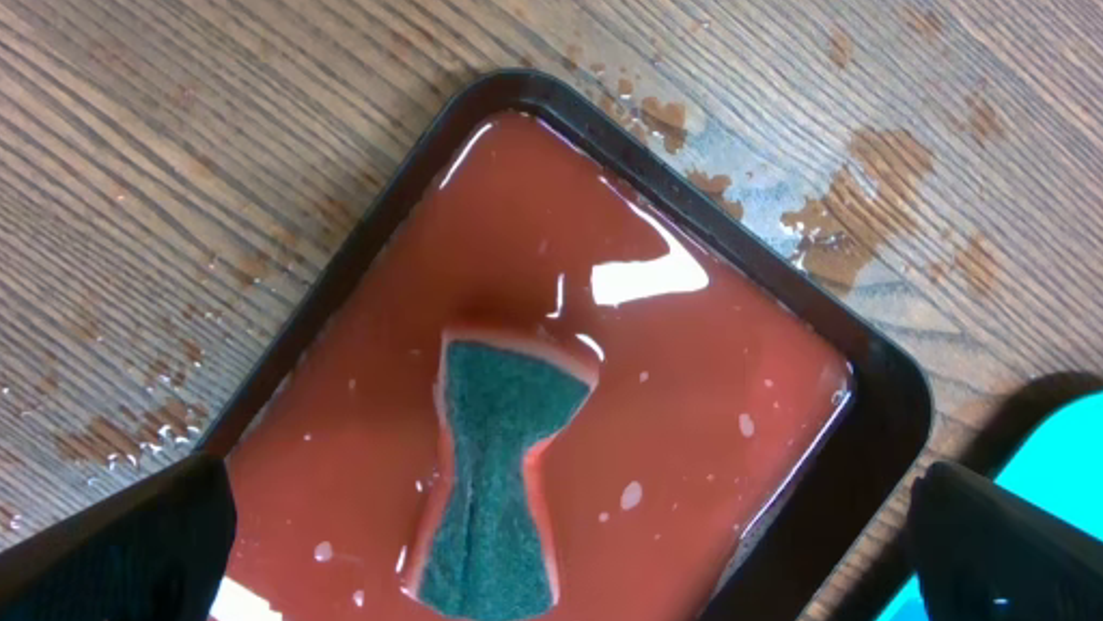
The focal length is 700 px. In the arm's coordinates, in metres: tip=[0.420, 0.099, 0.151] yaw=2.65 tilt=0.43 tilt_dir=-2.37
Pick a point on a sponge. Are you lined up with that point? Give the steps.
Sponge: pixel (515, 384)
Spot straight below the gripper: (512, 318)
Error right in the image ≈ 0.000 m
Error up in the image ≈ -0.017 m
Image right, in the arm's axes = (cos(yaw), sin(yaw)) = (cos(2.65), sin(2.65)) = (-0.882, 0.472)
Image up, in the arm's axes = (-sin(yaw), cos(yaw)) = (-0.472, -0.882)
Move = error right * image right + error up * image up = 0.000 * (-0.882, 0.472) + (-0.017) * (-0.472, -0.882) = (0.008, 0.015) m
New position = tip + move = (0.420, 0.099) + (0.008, 0.015) = (0.428, 0.114) m
Distance to move = sqrt(0.008^2 + 0.015^2) = 0.017 m
Lined up (within 0.02 m)? 0.017 < 0.02, so yes
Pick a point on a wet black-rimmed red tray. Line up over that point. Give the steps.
Wet black-rimmed red tray: pixel (856, 468)
Spot straight below the gripper: (512, 318)
Error right in the image ≈ 0.123 m
Error up in the image ≈ -0.054 m
Image right, in the arm's axes = (cos(yaw), sin(yaw)) = (cos(2.65), sin(2.65)) = (-0.882, 0.472)
Image up, in the arm's axes = (-sin(yaw), cos(yaw)) = (-0.472, -0.882)
Move = error right * image right + error up * image up = 0.123 * (-0.882, 0.472) + (-0.054) * (-0.472, -0.882) = (-0.083, 0.106) m
New position = tip + move = (0.420, 0.099) + (-0.083, 0.106) = (0.337, 0.205) m
Distance to move = sqrt((-0.083)^2 + 0.106^2) = 0.135 m
Lined up to begin with (within 0.02 m)? 0.135 >= 0.02, so no
